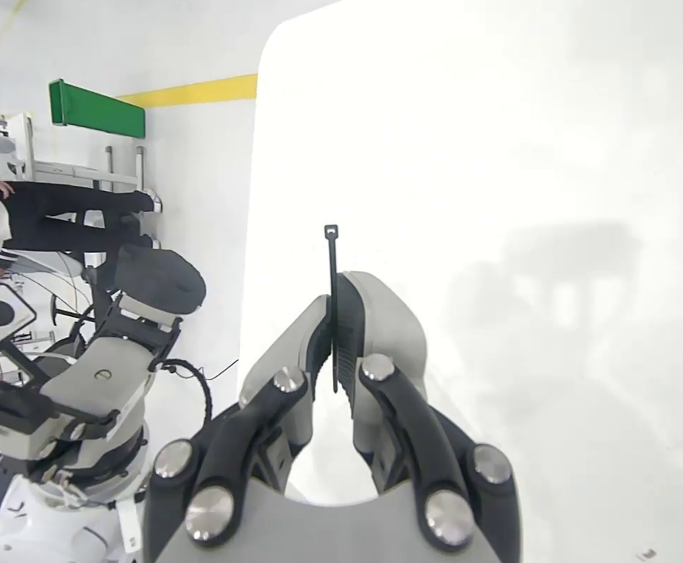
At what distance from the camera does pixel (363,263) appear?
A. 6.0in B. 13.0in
B
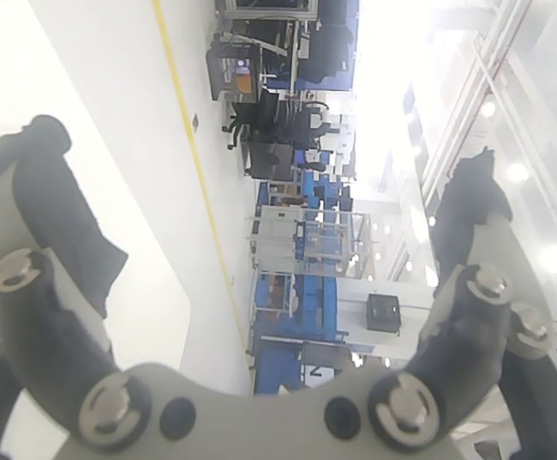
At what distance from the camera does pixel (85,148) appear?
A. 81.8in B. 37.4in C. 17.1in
C
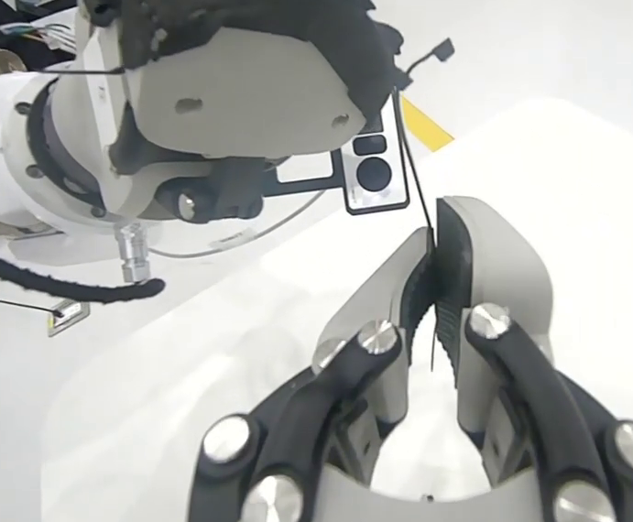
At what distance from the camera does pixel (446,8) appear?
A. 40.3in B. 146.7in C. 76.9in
C
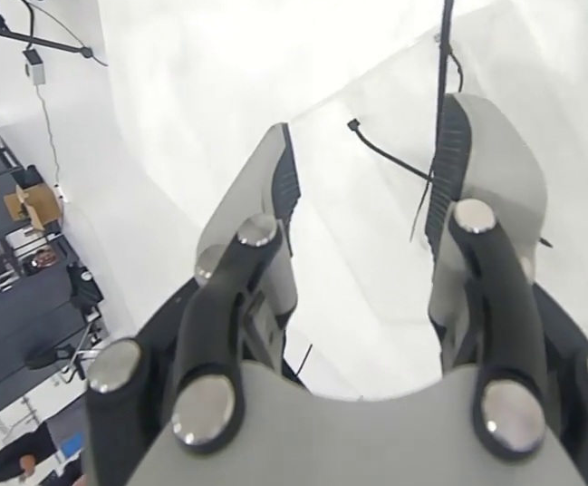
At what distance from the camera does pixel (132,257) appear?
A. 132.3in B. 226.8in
A
